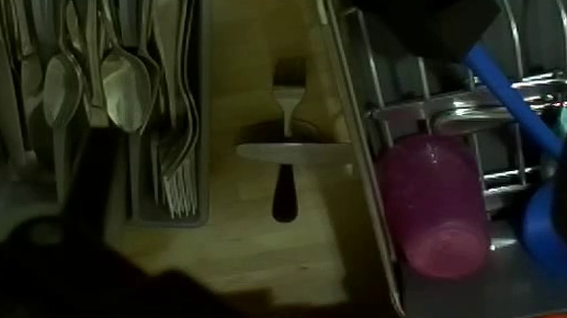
[request] Before I do anything, I need to know how wide the purple cup is. I need it in centimeters.
[reply] 6.6 cm
[request] The length of the purple cup is what? I need it in centimeters.
[reply] Somewhere around 10.1 cm.
[request] Given the thin handle located at x=283, y=200 and the purple cup, return the one farther from the camera.
[reply] Looks like the thin handle.
[request] what's the real distance the thin handle located at x=283, y=200 to the purple cup located at x=434, y=207
I need it in centimeters.
[reply] roughly 18.9 cm
